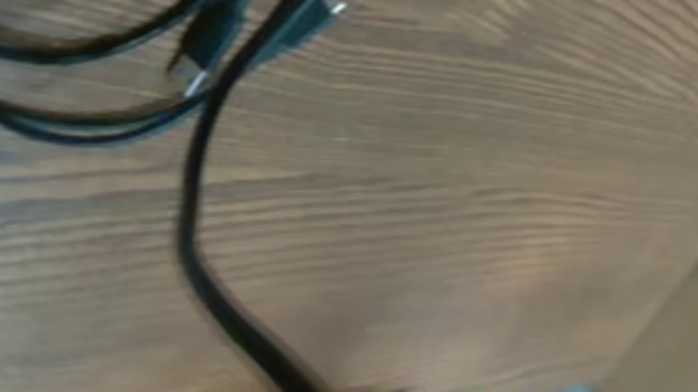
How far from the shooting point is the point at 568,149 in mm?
548

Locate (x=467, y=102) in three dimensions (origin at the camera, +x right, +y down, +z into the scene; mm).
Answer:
(66, -52, 446)

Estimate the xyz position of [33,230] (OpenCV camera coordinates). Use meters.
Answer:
(-0.129, 0.014, 0.330)

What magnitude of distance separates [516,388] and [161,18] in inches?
23.77

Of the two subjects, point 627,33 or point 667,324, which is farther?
point 667,324

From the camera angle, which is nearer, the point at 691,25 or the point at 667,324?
the point at 691,25

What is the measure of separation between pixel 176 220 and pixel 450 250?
22.2cm

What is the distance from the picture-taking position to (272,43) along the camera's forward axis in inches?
13.26

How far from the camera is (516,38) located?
1.426 ft

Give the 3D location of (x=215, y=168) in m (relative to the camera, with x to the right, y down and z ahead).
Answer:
(-0.060, -0.012, 0.367)

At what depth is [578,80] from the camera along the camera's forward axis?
0.50 metres

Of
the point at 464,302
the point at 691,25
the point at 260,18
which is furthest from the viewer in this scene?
the point at 464,302

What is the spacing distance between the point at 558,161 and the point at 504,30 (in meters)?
0.15

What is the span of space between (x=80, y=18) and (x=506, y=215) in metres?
0.35

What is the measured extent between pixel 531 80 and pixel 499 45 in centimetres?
4.9

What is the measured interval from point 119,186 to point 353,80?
0.12 m

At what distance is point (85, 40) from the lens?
11.42 inches

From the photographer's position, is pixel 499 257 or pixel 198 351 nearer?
pixel 198 351

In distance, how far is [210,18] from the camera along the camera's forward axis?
0.31 meters

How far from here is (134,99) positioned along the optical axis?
0.32m

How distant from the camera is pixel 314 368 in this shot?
21.01 inches

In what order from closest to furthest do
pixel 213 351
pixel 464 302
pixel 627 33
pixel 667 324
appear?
pixel 213 351 < pixel 627 33 < pixel 464 302 < pixel 667 324

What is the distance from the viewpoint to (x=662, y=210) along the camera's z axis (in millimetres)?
726
